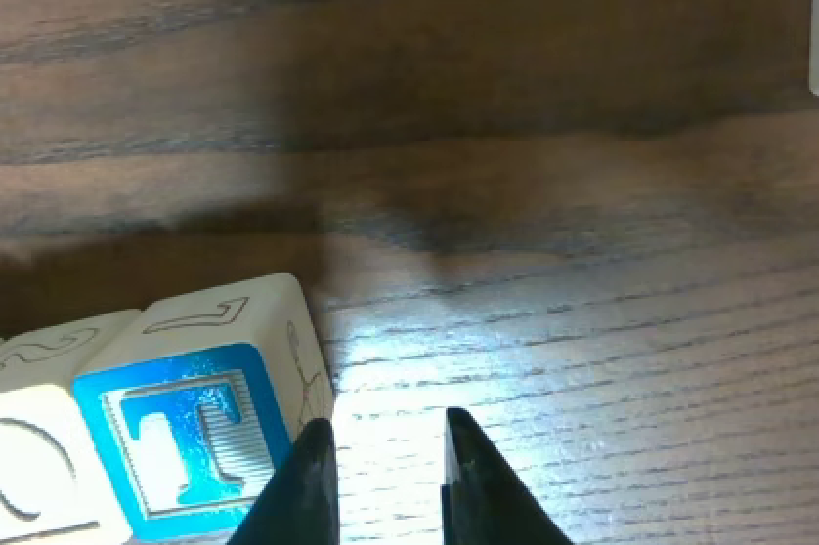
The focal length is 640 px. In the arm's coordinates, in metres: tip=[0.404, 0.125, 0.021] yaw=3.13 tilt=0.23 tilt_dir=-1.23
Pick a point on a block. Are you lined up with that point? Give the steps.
Block: at (204, 389)
Spot straight below the gripper: (380, 387)
Offset right in the image ≈ -0.023 m
Offset up in the image ≈ 0.014 m
Image right, in the arm's axes = (cos(yaw), sin(yaw)) = (cos(3.13), sin(3.13)) = (-1.000, 0.012)
Image up, in the arm's axes = (-sin(yaw), cos(yaw)) = (-0.012, -1.000)
Move = offset right · image right + offset up · image up = -0.023 · (-1.000, 0.012) + 0.014 · (-0.012, -1.000) = (0.023, -0.014) m
Goal = tip + move = (0.404, 0.125) + (0.023, -0.014) = (0.427, 0.111) m
Length of the move = √(0.023² + (-0.014)²) = 0.027 m
Lined up (within 0.02 m)? 0.027 ≥ 0.02, so no
